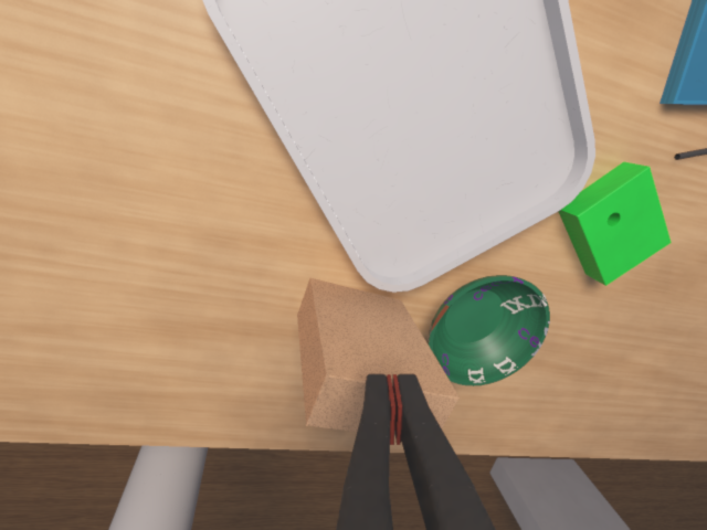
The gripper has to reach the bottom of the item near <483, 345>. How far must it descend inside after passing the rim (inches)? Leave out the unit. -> 1.2
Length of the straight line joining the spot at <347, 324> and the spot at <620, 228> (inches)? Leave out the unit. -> 9.6
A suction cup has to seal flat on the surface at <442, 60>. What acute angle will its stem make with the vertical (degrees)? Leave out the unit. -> 0
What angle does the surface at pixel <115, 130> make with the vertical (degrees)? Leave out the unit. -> 90
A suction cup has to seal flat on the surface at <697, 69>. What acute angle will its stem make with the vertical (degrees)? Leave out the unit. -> 0
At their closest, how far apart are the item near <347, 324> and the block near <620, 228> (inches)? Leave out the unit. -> 6.1
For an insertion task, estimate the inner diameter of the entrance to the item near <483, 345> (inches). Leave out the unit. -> 4.1
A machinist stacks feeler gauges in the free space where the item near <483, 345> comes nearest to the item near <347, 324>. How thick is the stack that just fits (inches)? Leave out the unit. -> 0.8
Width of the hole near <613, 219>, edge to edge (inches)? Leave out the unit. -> 0.5
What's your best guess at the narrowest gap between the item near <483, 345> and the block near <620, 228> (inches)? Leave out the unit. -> 2.2
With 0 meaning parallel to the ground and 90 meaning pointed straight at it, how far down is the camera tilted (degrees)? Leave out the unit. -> 64
